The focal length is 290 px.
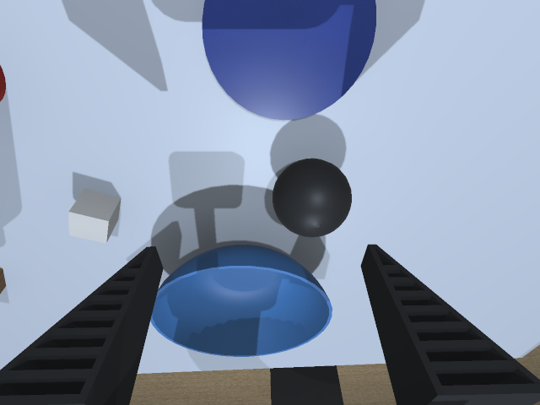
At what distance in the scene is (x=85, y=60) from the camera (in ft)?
0.572

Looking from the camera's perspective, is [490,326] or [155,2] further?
[490,326]

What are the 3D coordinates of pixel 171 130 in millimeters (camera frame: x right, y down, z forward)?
(-69, -50, 206)

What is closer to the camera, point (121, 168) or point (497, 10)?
point (497, 10)

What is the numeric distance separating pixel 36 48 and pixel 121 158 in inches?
3.09

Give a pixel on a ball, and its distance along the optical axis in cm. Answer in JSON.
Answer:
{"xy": [311, 197], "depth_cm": 18.6}

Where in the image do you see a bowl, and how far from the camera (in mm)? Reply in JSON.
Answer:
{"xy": [241, 303], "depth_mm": 342}

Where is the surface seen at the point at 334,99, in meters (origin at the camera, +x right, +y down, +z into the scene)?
(0.042, -0.067, 0.191)

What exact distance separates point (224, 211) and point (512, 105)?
0.741 ft

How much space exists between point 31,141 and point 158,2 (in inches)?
5.35

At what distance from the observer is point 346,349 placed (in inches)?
18.19

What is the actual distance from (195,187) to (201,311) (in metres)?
0.159

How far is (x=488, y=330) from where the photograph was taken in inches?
17.05

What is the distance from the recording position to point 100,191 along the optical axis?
0.239 meters

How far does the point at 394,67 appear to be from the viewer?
18.3 cm

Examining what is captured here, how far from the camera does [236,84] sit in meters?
0.183

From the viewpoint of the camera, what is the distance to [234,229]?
10.78 inches

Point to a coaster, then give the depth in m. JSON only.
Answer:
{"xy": [288, 51], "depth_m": 0.171}

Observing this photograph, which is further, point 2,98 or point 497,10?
point 2,98

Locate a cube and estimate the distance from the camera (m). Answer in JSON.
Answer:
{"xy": [94, 216], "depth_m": 0.222}

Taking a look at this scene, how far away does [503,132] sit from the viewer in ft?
0.707
